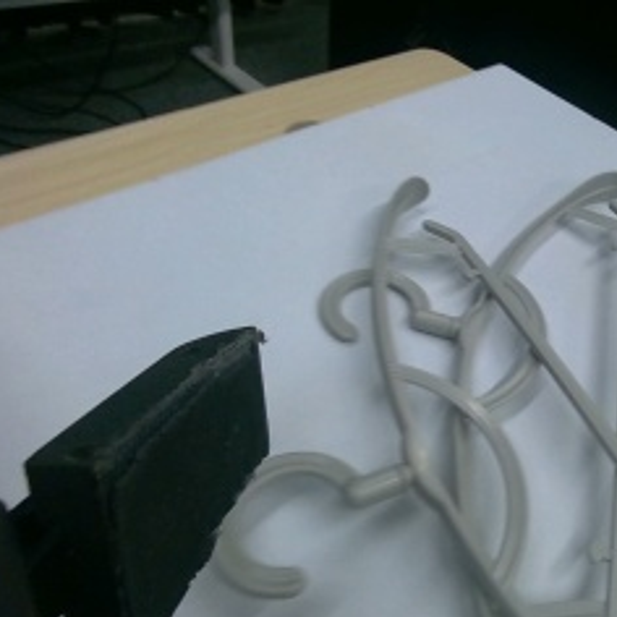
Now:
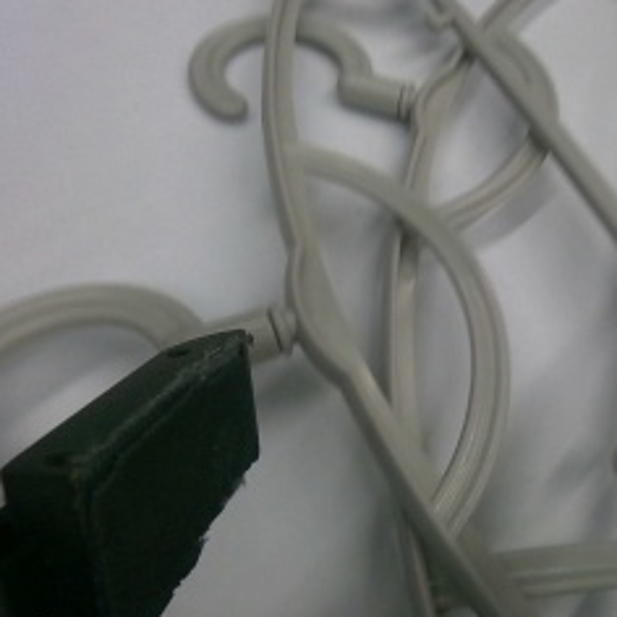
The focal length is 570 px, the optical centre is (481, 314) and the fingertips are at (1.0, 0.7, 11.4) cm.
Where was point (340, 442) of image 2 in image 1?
[431, 546]
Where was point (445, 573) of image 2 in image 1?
[501, 615]
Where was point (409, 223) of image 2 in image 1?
[460, 408]
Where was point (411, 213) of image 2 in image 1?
[461, 402]
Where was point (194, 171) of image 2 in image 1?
[330, 375]
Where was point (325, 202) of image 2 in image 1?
[408, 393]
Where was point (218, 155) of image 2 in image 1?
[342, 364]
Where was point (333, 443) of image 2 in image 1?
[426, 547]
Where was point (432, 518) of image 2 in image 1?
[492, 579]
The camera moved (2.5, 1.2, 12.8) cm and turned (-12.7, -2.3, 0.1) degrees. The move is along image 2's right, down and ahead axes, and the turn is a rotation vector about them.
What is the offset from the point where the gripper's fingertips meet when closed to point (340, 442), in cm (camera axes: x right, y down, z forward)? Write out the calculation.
Same point in image 1: (431, 546)
Lens distortion: small
Without the rotation = (431, 546) rotated by (12.7, 2.3, -0.1) degrees = (457, 408)
Disparity in x = 457 − 340 = 117 px
Pixels from centre = 457 − 481 = -24 px
Depth = (focal length × move right − pixels from centre × move ahead) ÷ disparity = (570 × 2.5 − (-24) × 12.8) ÷ 117 = (1425 − (-307.2)) ÷ 117 = 1732.2 ÷ 117 = 14.8 cm
Right of the camera = (x − centre x) × depth ÷ focal length = (340 − 481) × 14.8 ÷ 570 = -3.7 cm
Down from the camera = (y − centre y) × depth ÷ focal length = (442 − 314) × 14.8 ÷ 570 = 3.3 cm
Offset = (right, down, depth) − fingertips = (-3.7, 3.3, 14.8) − (1.0, 0.7, 11.4) = (-4.7, 2.6, 3.4) cm
Between the fingers? no
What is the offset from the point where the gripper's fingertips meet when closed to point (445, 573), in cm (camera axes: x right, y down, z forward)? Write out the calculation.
Same point in image 1: (501, 615)
Lens distortion: small
Without the rotation = (501, 615) rotated by (12.7, 2.3, -0.1) degrees = (522, 469)
Disparity in y = 469 − 573 = -104 px
Pixels from centre = 469 − 314 = 155 px
Depth = (focal length × move down − pixels from centre × move ahead) ÷ disparity = (570 × 1.2 − 155 × 12.8) ÷ (-104) = (684 − 1984) ÷ (-104) = -1300 ÷ (-104) = 12.5 cm
Right of the camera = (x − centre x) × depth ÷ focal length = (445 − 481) × 12.5 ÷ 570 = -0.8 cm
Down from the camera = (y − centre y) × depth ÷ focal length = (573 − 314) × 12.5 ÷ 570 = 5.7 cm
Offset = (right, down, depth) − fingertips = (-0.8, 5.7, 12.5) − (1.0, 0.7, 11.4) = (-1.8, 5.0, 1.1) cm
Between the fingers? no
